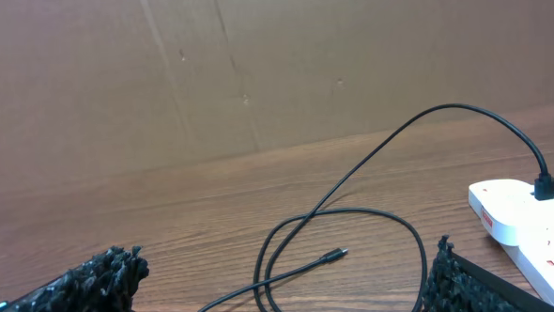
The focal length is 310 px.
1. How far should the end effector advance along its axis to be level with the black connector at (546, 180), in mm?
154mm
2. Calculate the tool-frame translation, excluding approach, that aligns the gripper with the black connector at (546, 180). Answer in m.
Right by 0.221m, down by 0.057m
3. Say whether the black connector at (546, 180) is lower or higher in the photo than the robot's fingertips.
Higher
